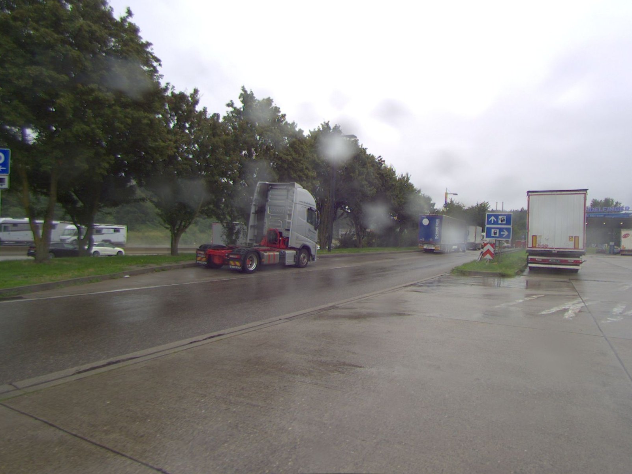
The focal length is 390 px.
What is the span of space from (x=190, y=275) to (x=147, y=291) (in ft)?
12.0

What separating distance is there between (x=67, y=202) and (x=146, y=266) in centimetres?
721

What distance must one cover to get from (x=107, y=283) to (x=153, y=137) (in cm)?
642

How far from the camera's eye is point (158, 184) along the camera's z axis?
19464 mm

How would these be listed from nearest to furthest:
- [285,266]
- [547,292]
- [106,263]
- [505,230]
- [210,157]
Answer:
[547,292]
[106,263]
[285,266]
[210,157]
[505,230]

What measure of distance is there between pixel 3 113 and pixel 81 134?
2.07m

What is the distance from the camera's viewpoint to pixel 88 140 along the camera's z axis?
1494 centimetres

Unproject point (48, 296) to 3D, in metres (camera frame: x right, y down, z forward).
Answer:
(-5.88, 1.26, 9.04)

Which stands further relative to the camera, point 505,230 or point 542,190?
point 505,230

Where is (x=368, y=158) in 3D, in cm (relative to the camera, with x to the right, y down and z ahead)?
(481, -687, 3534)

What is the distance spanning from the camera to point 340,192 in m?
31.8

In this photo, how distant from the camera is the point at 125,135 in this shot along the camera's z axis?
15.3m

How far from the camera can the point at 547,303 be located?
28.6ft

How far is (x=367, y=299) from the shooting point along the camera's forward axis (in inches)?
348

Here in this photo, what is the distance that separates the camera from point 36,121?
13154 millimetres

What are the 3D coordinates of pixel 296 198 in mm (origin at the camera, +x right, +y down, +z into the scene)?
(-873, -1731, 18553)

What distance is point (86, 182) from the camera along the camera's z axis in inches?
777

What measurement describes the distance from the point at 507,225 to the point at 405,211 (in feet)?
89.6

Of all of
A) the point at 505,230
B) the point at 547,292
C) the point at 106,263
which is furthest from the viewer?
the point at 505,230

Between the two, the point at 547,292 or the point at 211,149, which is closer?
the point at 547,292

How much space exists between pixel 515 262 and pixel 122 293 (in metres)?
20.2

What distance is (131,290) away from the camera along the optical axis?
10.1 meters

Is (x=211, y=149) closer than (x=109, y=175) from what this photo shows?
No
